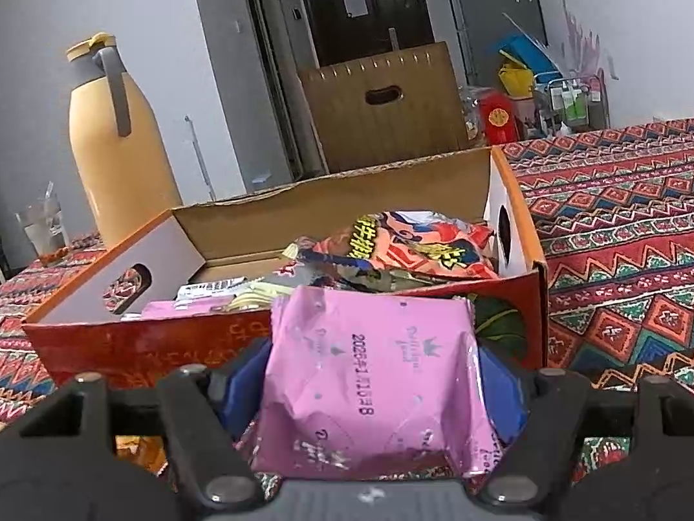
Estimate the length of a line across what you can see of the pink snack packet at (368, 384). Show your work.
Actual size ≈ 5.3 cm
Edges: (265, 380), (482, 390)
Size in pixels = √((482 - 265)² + (390 - 380)²) = 217 px
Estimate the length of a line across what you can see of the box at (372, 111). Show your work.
Actual size ≈ 36.7 cm
Edges: (314, 124), (458, 94)
Size in pixels = √((458 - 314)² + (124 - 94)²) = 147 px
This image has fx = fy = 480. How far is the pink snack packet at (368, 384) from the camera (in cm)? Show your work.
Depth = focal length × actual size / size in pixels = 480 × 5.3 / 217 = 11.7 cm
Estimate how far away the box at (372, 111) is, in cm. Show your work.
Depth = focal length × actual size / size in pixels = 480 × 36.7 / 147 = 119.8 cm
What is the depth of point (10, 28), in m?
2.57
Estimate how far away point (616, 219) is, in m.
0.37
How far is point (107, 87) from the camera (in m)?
0.56
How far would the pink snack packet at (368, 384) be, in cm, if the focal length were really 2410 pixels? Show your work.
Depth = focal length × actual size / size in pixels = 2410 × 5.3 / 217 = 58.9 cm
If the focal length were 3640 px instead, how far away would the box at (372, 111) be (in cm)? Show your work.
Depth = focal length × actual size / size in pixels = 3640 × 36.7 / 147 = 908.8 cm
